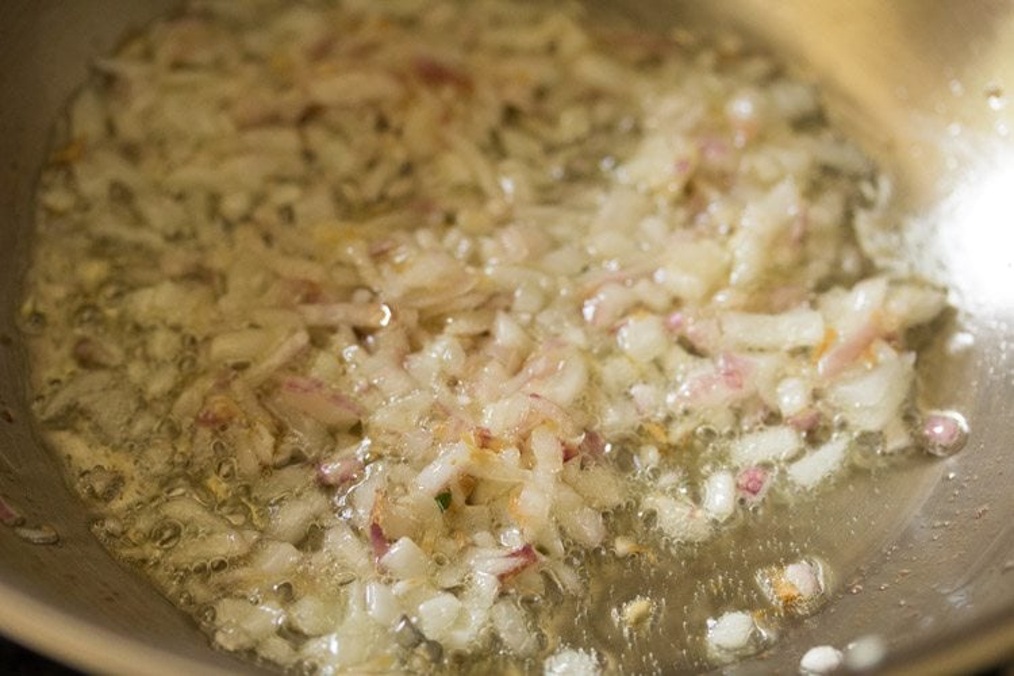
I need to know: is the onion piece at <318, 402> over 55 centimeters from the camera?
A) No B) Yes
A

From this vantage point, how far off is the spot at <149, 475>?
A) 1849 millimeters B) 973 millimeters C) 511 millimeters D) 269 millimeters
D

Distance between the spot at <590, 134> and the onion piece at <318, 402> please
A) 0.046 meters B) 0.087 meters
B

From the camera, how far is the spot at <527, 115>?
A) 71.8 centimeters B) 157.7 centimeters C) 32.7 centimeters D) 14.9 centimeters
C

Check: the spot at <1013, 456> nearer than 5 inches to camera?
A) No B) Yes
A

